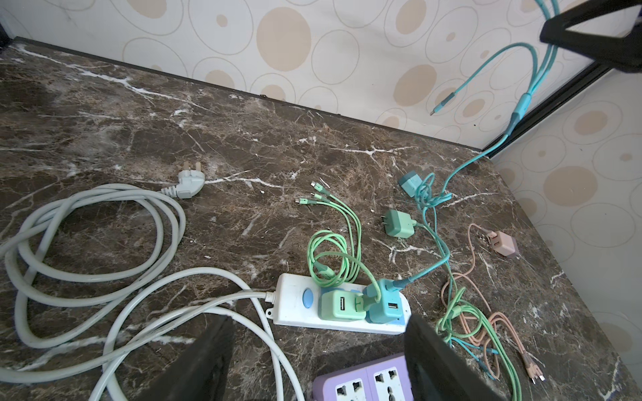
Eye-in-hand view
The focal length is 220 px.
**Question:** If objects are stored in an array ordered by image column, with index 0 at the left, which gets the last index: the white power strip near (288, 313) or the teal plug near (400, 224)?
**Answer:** the teal plug

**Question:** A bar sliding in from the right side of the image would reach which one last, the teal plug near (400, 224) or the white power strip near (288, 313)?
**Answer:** the white power strip

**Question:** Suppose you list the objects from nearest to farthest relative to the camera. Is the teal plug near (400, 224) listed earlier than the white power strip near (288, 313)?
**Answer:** no

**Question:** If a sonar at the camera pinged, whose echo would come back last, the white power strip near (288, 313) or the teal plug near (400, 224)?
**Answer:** the teal plug

